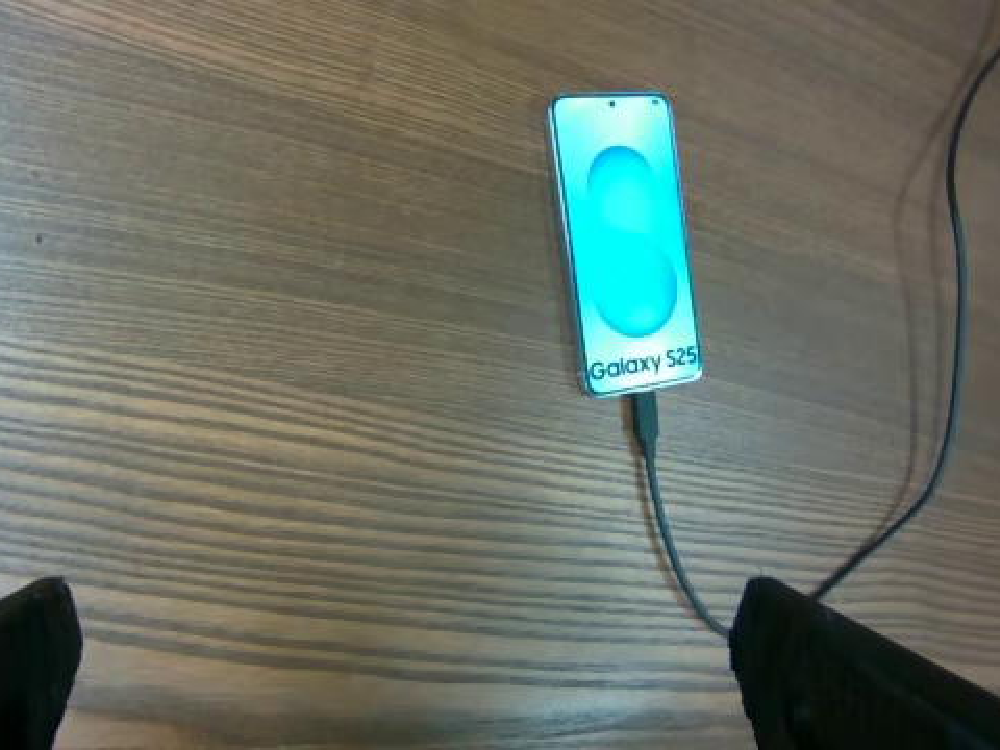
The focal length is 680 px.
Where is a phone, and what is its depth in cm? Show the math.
Position in the image: (611, 128)
Edge pixels: (606, 95), (645, 388)
Span in the image = √((645 − 606)² + (388 − 95)²) = 296 px
Real span ≈ 14.4 cm
Depth = focal length × real span / span in the image = 680 × 14.4 / 296 = 33.1 cm
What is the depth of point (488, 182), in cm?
31.5
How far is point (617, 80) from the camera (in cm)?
34.0
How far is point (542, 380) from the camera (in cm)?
32.4
